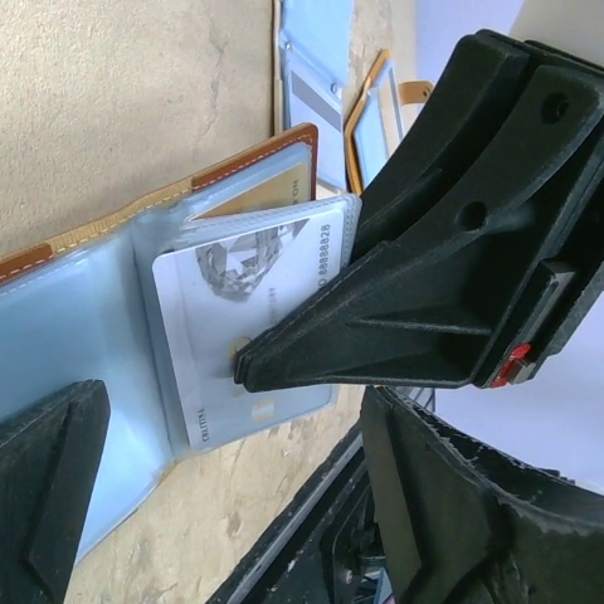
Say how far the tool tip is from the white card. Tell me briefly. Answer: The Euclidean distance from the gripper fingertips to the white card is 3.1 cm.
